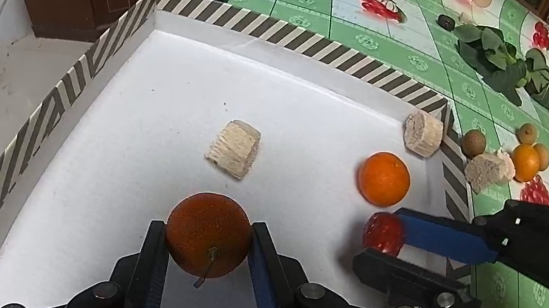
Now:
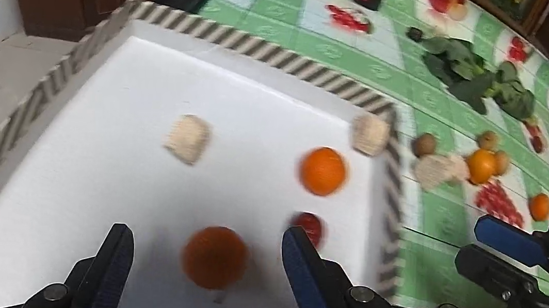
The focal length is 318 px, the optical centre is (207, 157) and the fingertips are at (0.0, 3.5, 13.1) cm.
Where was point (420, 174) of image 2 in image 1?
[471, 175]
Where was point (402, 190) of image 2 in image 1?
[466, 196]
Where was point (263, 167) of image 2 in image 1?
[318, 177]
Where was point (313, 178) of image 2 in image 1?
[374, 188]
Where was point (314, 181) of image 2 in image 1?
[375, 191]
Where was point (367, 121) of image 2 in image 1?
[419, 120]
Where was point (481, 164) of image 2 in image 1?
[526, 161]
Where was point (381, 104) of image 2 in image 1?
[433, 101]
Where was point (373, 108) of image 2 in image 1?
[425, 105]
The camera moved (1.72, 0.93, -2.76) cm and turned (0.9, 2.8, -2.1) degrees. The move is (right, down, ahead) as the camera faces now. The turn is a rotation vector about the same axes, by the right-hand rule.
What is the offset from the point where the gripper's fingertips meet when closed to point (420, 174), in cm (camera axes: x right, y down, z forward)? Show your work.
Same point in image 1: (471, 175)
Lens distortion: too large to triangulate
Depth: about 21.3 cm
Right of the camera: about 17.0 cm
Down from the camera: about 1.4 cm
Offset = (right, down, depth) - fingertips = (17.0, 1.4, 21.3) - (0.0, 3.5, 13.1) = (17.0, -2.1, 8.2) cm
Would the fingertips close on that exact spot? no
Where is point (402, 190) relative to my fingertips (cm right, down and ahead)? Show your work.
Same point in image 1: (466, 196)
Lens distortion: too large to triangulate
Depth: about 16.7 cm
Right of the camera: about 11.9 cm
Down from the camera: about 2.0 cm
Offset = (right, down, depth) - fingertips = (11.9, 2.0, 16.7) - (0.0, 3.5, 13.1) = (11.9, -1.5, 3.6) cm
Would the fingertips close on that exact spot? no
